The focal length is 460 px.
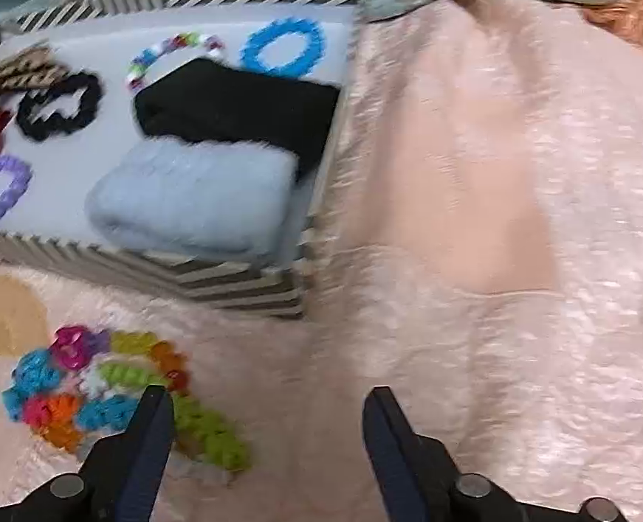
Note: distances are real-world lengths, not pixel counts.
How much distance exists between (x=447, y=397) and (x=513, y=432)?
26 millimetres

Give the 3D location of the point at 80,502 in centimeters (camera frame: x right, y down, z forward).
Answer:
(-3.9, 4.1, 6.1)

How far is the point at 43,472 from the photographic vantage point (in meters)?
0.134

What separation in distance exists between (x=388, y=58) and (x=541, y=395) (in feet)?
0.688

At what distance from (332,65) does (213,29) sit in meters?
0.105

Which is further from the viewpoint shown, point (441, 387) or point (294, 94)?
point (294, 94)

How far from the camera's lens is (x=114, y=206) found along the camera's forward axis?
0.163 m

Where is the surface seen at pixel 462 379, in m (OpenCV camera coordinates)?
(0.048, 0.039, 0.145)

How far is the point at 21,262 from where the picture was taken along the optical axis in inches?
7.13

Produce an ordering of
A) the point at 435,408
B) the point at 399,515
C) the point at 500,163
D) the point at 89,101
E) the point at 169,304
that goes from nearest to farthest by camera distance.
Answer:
the point at 399,515
the point at 435,408
the point at 169,304
the point at 500,163
the point at 89,101

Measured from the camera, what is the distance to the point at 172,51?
282mm

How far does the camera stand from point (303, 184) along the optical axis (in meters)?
0.167

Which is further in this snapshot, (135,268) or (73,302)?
(73,302)

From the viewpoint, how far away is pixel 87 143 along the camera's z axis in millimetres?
236

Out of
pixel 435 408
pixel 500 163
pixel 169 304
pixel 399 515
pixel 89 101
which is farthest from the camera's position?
pixel 89 101

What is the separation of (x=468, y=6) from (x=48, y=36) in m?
0.345

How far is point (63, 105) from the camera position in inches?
10.31

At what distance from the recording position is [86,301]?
179 millimetres

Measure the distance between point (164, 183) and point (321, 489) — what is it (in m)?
0.123

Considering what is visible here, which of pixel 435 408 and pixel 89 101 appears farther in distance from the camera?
pixel 89 101

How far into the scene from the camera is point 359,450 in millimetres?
138

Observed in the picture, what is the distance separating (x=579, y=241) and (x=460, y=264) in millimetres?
58

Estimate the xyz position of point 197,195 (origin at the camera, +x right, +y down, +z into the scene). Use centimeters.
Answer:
(-4.5, -2.4, 16.0)
